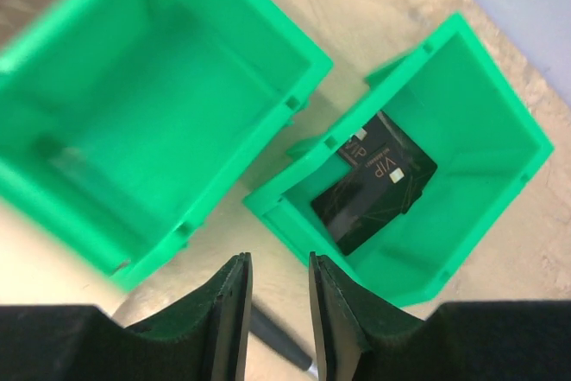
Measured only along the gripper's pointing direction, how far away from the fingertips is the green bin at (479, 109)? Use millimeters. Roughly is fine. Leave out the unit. 153
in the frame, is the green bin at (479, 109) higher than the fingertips yes
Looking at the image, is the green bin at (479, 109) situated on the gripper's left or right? right
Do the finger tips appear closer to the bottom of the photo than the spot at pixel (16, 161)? yes
